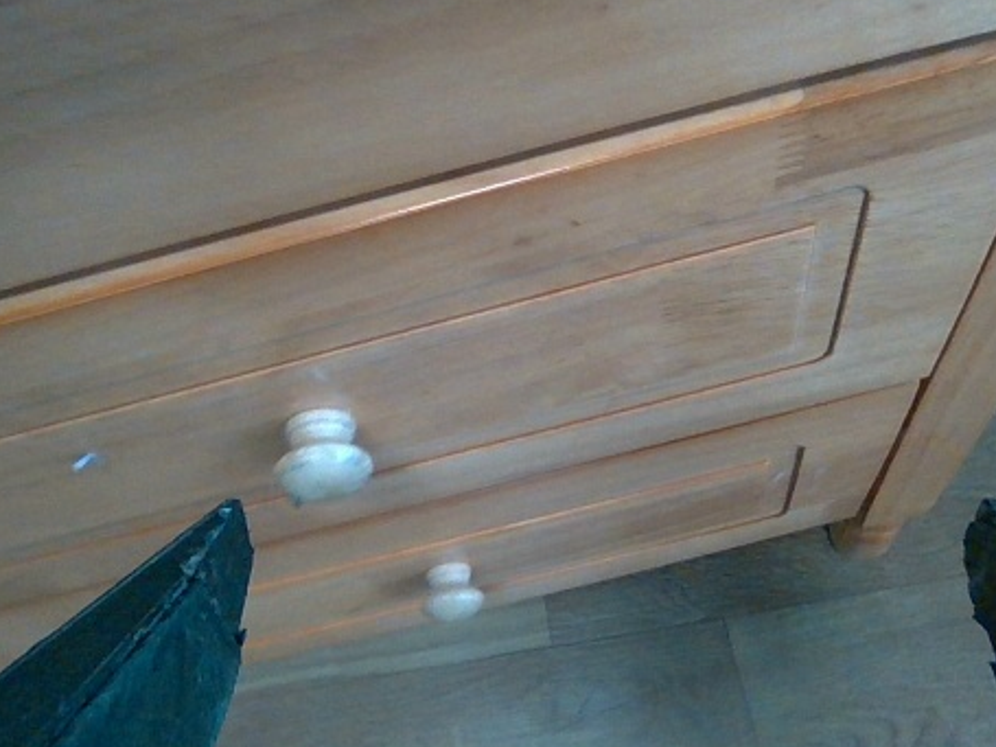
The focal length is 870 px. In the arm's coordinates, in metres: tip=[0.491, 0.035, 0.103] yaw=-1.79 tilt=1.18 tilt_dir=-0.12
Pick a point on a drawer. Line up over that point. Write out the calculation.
Drawer: pixel (539, 340)
Spot straight below the gripper: below the image
Error right in the image ≈ -0.021 m
Error up in the image ≈ 0.086 m
Image right, in the arm's axes = (cos(yaw), sin(yaw)) = (cos(-1.79), sin(-1.79)) = (-0.217, -0.976)
Image up, in the arm's axes = (-sin(yaw), cos(yaw)) = (0.976, -0.217)
Move = error right × image right + error up × image up = -0.021 × (-0.217, -0.976) + 0.086 × (0.976, -0.217) = (0.088, 0.002) m
Goal = tip + move = (0.491, 0.035) + (0.088, 0.002) = (0.579, 0.037) m
Distance to move = √(0.088² + 0.002²) = 0.088 m
Lined up before moving (within 0.02 m)? 0.088 ≥ 0.02, so no
